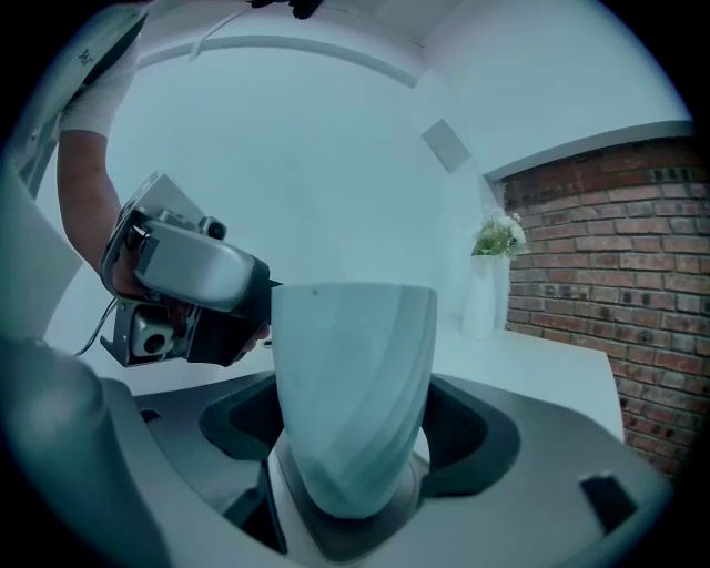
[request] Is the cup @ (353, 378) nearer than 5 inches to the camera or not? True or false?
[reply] True
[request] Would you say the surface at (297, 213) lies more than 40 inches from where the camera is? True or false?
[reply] False
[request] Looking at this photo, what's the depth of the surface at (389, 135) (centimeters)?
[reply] Close to 55.5 centimeters.
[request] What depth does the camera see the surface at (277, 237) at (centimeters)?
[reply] Approximately 44.4 centimeters.
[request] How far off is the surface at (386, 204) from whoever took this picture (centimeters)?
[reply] Its depth is about 56.2 centimeters.
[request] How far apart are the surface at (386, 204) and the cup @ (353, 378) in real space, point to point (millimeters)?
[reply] I get 610 millimeters.
